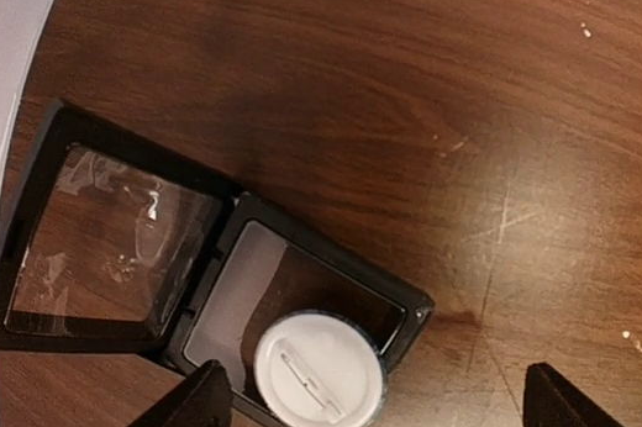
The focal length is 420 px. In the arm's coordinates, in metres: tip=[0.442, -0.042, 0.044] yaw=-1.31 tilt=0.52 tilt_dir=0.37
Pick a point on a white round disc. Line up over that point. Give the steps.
White round disc: at (320, 374)
Spot straight below the gripper: (381, 361)
Error right in the image ≈ -0.018 m
Error up in the image ≈ -0.006 m
Image right, in the arm's axes = (cos(yaw), sin(yaw)) = (cos(-1.31), sin(-1.31)) = (0.258, -0.966)
Image up, in the arm's axes = (-sin(yaw), cos(yaw)) = (0.966, 0.258)
Move = error right · image right + error up · image up = -0.018 · (0.258, -0.966) + (-0.006) · (0.966, 0.258) = (-0.010, 0.016) m
Target = tip + move = (0.442, -0.042) + (-0.010, 0.016) = (0.432, -0.026) m
Distance to move = √((-0.010)² + 0.016²) = 0.019 m
Lined up to begin with (within 0.02 m)? 0.019 < 0.02, so yes
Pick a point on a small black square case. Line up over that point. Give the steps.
Small black square case: at (214, 291)
Spot straight below the gripper: (381, 361)
Error right in the image ≈ -0.054 m
Error up in the image ≈ 0.018 m
Image right, in the arm's axes = (cos(yaw), sin(yaw)) = (cos(-1.31), sin(-1.31)) = (0.258, -0.966)
Image up, in the arm's axes = (-sin(yaw), cos(yaw)) = (0.966, 0.258)
Move = error right · image right + error up · image up = -0.054 · (0.258, -0.966) + 0.018 · (0.966, 0.258) = (0.003, 0.057) m
Target = tip + move = (0.442, -0.042) + (0.003, 0.057) = (0.445, 0.015) m
Distance to move = √(0.003² + 0.057²) = 0.057 m
Lined up to begin with (within 0.02 m)? 0.057 ≥ 0.02, so no
